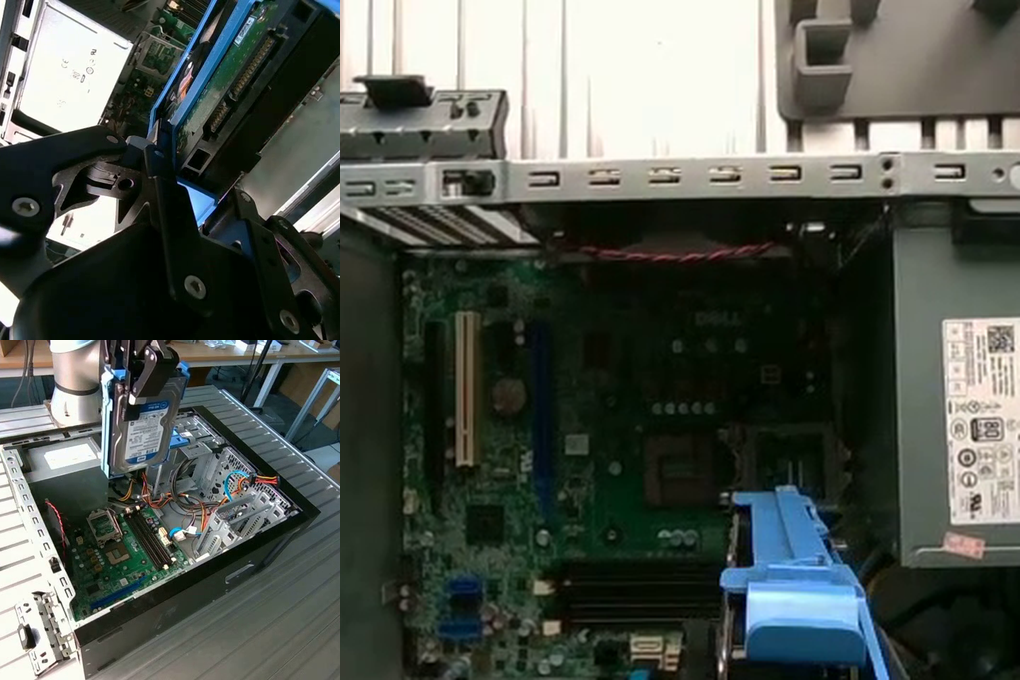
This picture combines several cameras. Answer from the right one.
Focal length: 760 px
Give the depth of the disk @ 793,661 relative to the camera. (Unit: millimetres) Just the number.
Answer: 112
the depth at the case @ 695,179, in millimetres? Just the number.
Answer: 278
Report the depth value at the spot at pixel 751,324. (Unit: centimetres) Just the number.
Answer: 42.6
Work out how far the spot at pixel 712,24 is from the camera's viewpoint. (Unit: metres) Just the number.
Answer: 0.460
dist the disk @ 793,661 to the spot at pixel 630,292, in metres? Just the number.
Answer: 0.334
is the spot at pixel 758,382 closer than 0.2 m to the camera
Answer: No.
